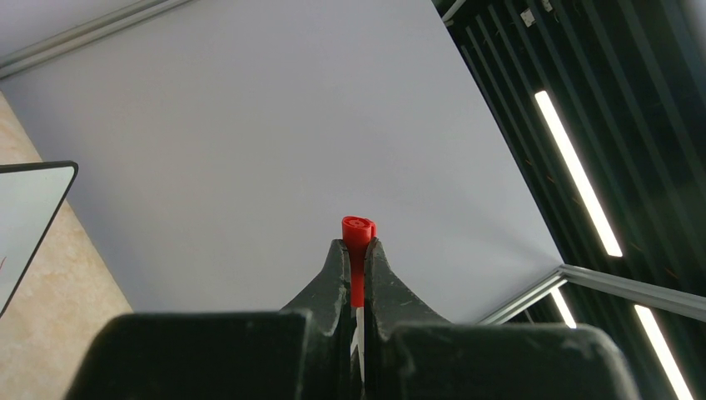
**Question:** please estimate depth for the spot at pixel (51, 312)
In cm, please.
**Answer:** Measured from the camera, the spot at pixel (51, 312) is 52.2 cm away.

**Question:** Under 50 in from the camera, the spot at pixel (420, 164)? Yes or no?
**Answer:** yes

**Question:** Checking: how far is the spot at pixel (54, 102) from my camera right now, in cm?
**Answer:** The z-distance from the camera to the spot at pixel (54, 102) is 75.3 cm.

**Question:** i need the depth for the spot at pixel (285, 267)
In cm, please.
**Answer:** In camera coordinates, the spot at pixel (285, 267) has a depth of 83.3 cm.

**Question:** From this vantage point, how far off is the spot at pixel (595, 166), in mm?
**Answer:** The spot at pixel (595, 166) sits 2389 mm from the camera.

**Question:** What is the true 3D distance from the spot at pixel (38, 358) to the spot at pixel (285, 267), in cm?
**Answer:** A string stretched from the spot at pixel (38, 358) to the spot at pixel (285, 267) would measure 44.6 cm.

